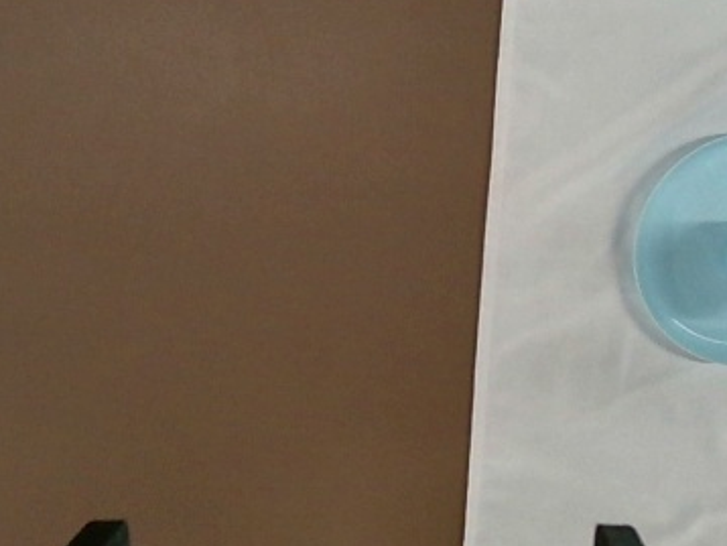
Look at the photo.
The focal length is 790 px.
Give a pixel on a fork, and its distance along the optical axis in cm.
The camera can't see the fork from here.

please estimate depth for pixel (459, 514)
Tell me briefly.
Measured from the camera, pixel (459, 514) is 67.3 cm away.

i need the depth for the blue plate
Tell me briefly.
The distance between the lens and the blue plate is 60.9 cm.

